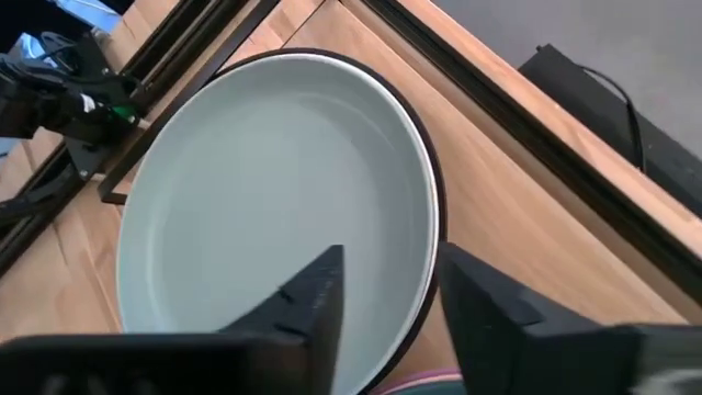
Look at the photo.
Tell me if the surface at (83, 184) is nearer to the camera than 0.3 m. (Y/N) N
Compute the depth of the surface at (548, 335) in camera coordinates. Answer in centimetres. It's roughly 5.6 cm from the lens.
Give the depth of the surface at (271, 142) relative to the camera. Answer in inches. I'd estimate 8.5 in.
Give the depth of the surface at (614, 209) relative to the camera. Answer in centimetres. Depth: 27.5 cm.
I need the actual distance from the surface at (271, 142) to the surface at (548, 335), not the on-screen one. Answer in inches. Roughly 7.4 in.
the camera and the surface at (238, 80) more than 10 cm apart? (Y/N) Y
